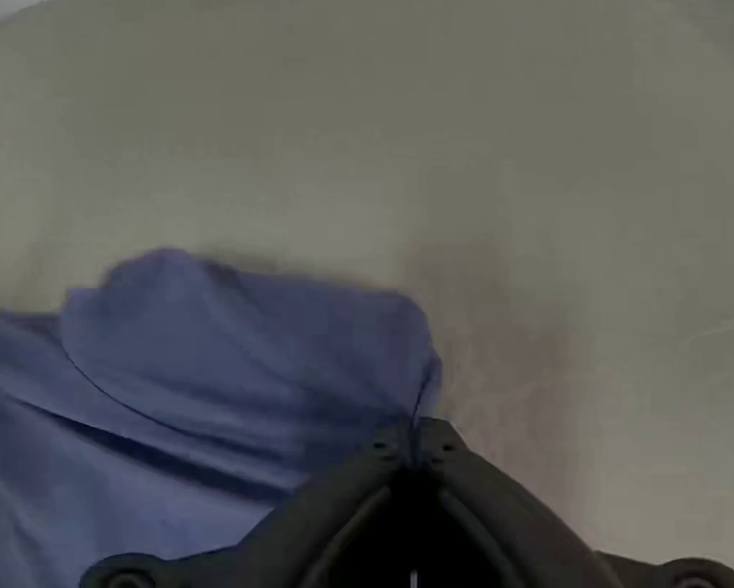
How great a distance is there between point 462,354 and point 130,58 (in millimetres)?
549

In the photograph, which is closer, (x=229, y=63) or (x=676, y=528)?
(x=676, y=528)

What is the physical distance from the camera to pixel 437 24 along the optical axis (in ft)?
1.23

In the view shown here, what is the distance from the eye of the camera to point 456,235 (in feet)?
0.77

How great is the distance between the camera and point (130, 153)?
1.033 ft

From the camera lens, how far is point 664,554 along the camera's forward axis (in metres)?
0.14

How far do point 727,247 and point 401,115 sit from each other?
0.26m

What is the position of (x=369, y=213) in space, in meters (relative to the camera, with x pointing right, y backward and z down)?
(0.001, -0.250, -0.049)

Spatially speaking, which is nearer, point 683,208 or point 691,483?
point 691,483

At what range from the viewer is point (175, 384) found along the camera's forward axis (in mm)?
196

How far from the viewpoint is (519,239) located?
230 mm

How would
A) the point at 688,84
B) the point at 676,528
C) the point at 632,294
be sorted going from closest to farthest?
the point at 676,528 → the point at 632,294 → the point at 688,84

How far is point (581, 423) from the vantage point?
6.97 inches

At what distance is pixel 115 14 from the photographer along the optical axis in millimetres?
599

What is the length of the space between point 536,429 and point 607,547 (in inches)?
2.78

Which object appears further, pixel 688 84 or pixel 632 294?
pixel 688 84

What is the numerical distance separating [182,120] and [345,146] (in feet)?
0.55

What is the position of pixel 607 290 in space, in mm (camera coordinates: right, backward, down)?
(135, -206, 1)

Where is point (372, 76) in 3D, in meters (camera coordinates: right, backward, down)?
(0.001, -0.328, -0.190)

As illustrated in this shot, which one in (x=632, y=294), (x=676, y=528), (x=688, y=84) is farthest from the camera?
(x=688, y=84)

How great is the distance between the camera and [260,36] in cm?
40.3

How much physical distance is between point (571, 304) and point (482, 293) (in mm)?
51

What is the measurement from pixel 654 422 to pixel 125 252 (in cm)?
34.0
